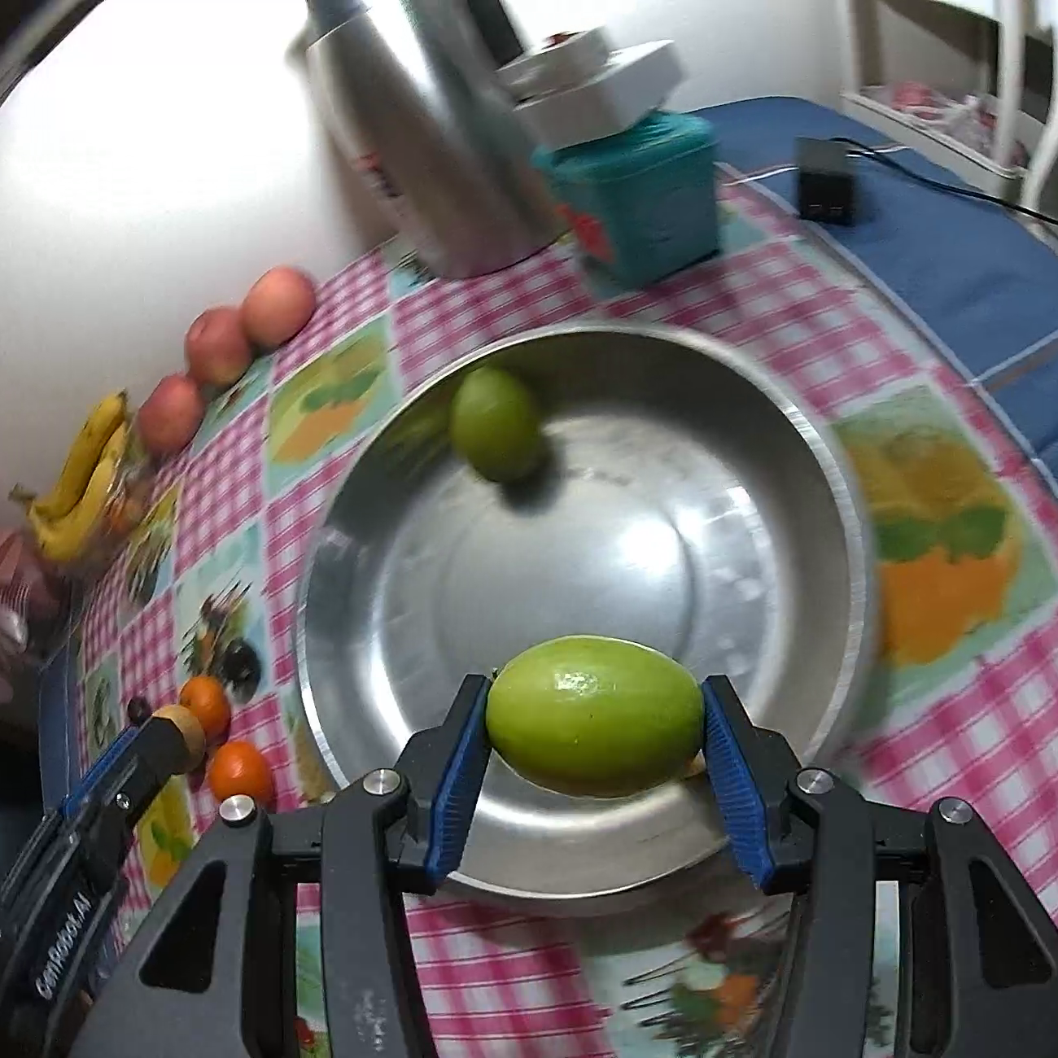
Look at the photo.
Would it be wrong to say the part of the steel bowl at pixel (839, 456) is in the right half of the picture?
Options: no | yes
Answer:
no
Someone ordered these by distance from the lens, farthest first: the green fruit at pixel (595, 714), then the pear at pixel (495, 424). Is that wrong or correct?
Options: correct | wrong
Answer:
wrong
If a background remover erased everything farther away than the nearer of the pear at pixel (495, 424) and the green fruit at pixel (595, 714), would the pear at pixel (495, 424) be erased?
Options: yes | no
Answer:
yes
